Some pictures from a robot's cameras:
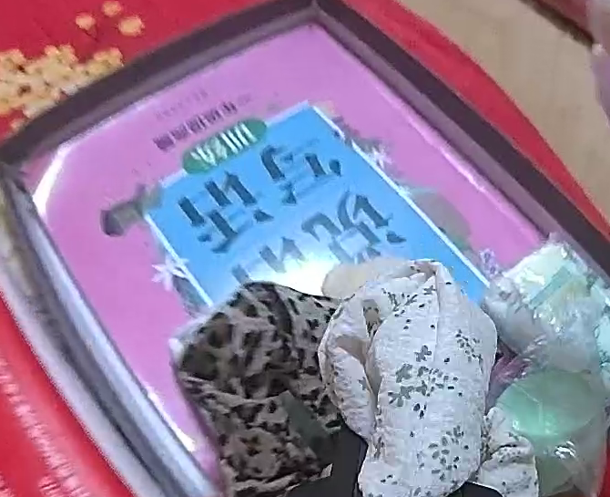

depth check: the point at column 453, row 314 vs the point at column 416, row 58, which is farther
the point at column 416, row 58
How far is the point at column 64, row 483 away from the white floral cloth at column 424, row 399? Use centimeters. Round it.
approx. 12 centimetres
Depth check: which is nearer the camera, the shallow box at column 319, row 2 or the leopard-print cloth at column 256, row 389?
the leopard-print cloth
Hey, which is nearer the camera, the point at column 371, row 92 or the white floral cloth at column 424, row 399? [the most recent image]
the white floral cloth at column 424, row 399
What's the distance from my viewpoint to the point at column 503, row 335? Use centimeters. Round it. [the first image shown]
approx. 24 centimetres
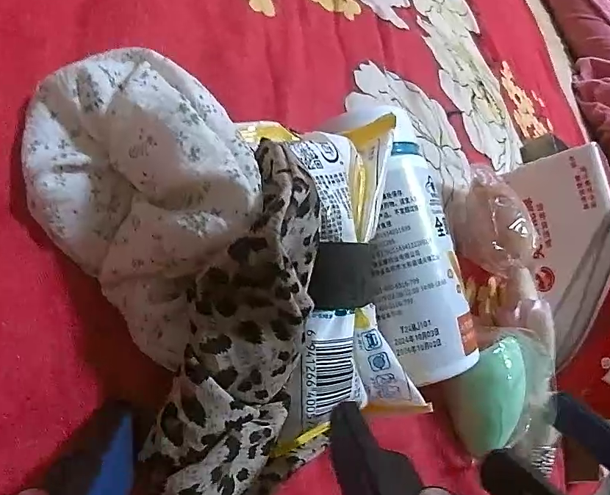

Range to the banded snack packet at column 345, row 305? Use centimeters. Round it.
approx. 13 centimetres
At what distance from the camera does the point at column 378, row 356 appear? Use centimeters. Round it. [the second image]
approx. 14 centimetres
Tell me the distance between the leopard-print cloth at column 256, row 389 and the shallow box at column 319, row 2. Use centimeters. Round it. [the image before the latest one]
approx. 27 centimetres
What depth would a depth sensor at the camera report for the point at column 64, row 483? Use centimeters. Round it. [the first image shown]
approx. 15 centimetres
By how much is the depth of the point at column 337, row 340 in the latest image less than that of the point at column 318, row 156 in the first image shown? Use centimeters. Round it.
17 centimetres
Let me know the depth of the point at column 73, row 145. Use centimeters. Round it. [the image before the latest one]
approx. 30 centimetres
